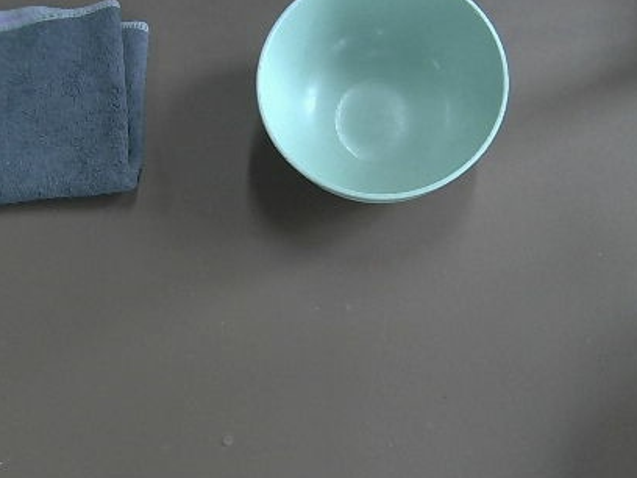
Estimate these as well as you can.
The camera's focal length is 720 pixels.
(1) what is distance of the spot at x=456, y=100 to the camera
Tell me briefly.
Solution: The depth of the spot at x=456, y=100 is 41.7 cm.
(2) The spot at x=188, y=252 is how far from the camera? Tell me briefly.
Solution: From the lens, the spot at x=188, y=252 is about 43.1 cm away.
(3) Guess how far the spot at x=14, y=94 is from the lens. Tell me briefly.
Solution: Seen from the camera, the spot at x=14, y=94 lies at a depth of 45.2 cm.
